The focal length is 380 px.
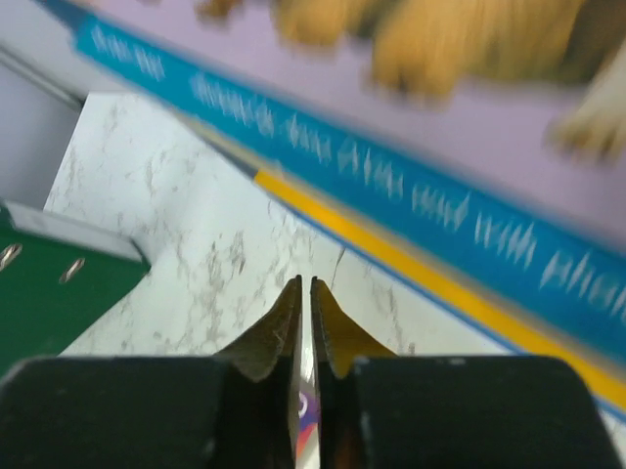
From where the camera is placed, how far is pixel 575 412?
0.03m

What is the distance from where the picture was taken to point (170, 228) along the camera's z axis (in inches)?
23.53

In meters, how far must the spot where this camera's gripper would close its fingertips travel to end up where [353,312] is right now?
0.33

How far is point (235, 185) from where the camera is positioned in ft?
1.90

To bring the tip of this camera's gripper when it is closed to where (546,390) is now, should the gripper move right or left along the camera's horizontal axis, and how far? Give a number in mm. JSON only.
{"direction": "right", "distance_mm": 22}

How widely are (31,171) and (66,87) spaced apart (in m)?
0.18

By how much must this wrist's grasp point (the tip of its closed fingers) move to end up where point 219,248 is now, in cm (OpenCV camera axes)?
(-13.2, -0.1, 40.9)

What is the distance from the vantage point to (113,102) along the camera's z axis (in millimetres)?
722

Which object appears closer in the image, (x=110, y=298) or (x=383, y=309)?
(x=383, y=309)

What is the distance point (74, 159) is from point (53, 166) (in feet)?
0.32

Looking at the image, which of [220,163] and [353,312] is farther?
[220,163]

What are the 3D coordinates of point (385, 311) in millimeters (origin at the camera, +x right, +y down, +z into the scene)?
(89, 91, 458)

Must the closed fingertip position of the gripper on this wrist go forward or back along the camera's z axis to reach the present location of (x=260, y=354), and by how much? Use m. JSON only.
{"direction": "back", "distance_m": 0.069}

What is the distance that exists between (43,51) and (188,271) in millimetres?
461

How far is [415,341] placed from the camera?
1.439 ft

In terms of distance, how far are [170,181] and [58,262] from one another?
0.713ft

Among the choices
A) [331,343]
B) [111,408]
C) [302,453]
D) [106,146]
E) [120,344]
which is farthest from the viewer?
[106,146]

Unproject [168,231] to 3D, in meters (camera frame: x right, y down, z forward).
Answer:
(-0.223, -0.007, 0.597)

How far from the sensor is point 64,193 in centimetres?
69.9

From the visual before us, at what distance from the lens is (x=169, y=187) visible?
2.033 ft

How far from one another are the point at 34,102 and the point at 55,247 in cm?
43.9

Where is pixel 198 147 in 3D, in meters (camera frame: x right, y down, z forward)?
(-0.185, -0.144, 0.622)

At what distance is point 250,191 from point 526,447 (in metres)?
0.55

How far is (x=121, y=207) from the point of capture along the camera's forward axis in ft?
2.11

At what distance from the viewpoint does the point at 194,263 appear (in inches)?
22.28

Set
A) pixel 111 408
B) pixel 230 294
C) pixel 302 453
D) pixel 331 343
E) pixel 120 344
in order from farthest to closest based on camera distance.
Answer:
pixel 120 344 → pixel 230 294 → pixel 302 453 → pixel 331 343 → pixel 111 408
